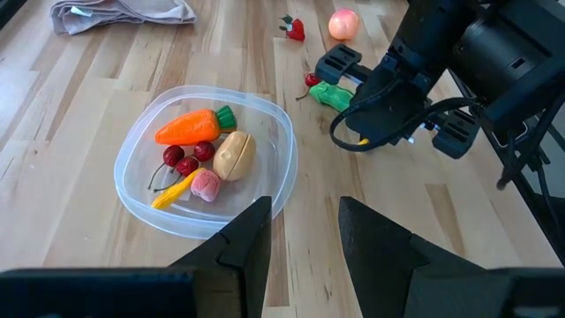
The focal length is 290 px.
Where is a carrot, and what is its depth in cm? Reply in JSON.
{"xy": [200, 124], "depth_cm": 31.9}
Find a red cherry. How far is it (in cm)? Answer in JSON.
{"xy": [205, 150], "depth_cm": 31.7}
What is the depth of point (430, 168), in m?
0.382
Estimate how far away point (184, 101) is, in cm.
39.3
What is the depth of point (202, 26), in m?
0.502
